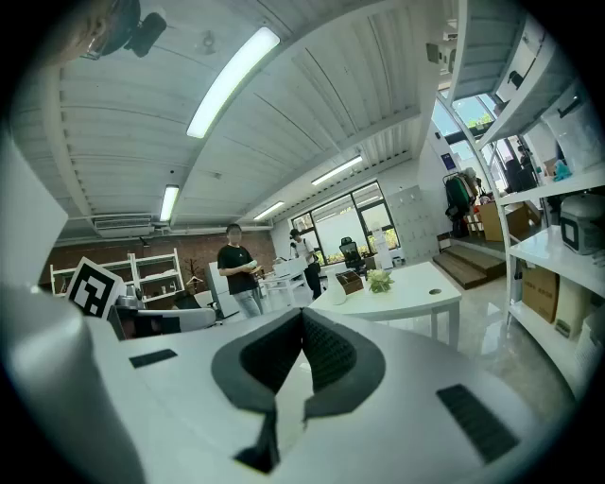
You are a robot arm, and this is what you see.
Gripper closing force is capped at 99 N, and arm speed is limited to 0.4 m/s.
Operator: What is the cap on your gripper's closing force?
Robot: The closing force is capped at 99 N.
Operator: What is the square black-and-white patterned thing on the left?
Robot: It is a printed marker, like the kind used for visual tracking.
Operator: How far from the camera would you say the spot at pixel [212, 247] is, in m? Roughly is fine.
Robot: 3.9
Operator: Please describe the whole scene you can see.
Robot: You are looking into a bright room with a white ribbed ceiling, long ceiling lights and a row of windows on the far wall. Two people stand in the background near white tables, and tall white shelves holding various items are on the right. Your dark-padded gripper fills the bottom of the view.
Operator: From the camera's point of view, is the point at [336, 287] or the spot at pixel [345, 252] farther away?
Robot: spot at pixel [345, 252]
Operator: Find the depth of the spot at pixel [265, 181]. I need it in m. Roughly is fine.
Robot: 3.0
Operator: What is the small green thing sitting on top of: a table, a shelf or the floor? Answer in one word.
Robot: Table
Operator: Between the spot at pixel [256, 187] and the spot at pixel [225, 148], which is nearer the lens?
Robot: spot at pixel [225, 148]
